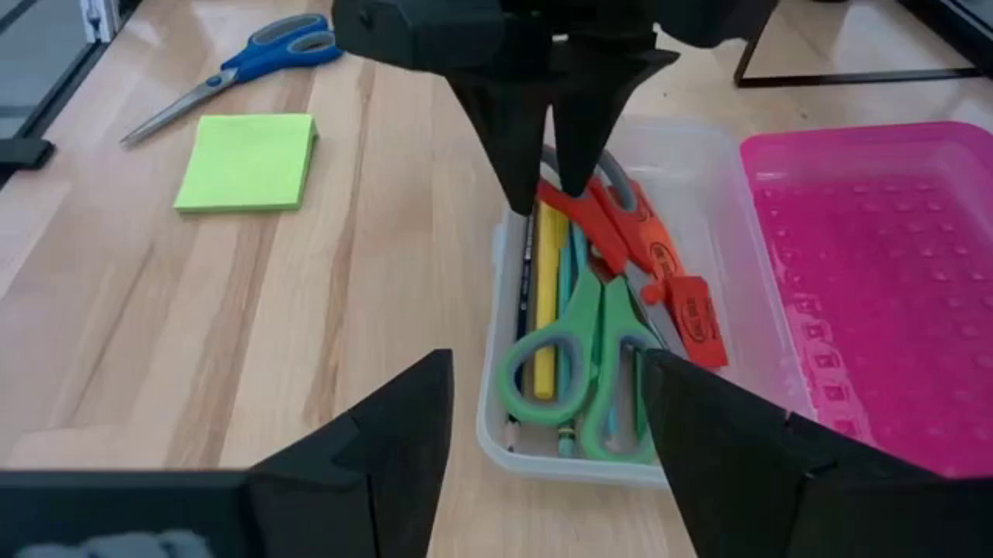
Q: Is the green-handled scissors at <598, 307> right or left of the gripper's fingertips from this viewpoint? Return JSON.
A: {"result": "right"}
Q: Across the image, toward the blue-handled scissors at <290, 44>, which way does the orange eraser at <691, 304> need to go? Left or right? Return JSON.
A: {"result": "left"}
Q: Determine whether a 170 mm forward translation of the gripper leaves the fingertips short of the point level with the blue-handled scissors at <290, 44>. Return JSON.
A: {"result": true}
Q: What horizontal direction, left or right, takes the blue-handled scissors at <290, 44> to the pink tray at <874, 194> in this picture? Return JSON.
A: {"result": "right"}
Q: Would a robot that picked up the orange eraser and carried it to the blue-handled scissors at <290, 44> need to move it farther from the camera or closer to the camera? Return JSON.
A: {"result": "farther"}
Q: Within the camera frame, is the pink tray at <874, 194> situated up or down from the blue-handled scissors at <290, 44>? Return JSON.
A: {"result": "down"}
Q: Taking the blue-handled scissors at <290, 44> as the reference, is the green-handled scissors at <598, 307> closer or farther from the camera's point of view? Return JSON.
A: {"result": "closer"}
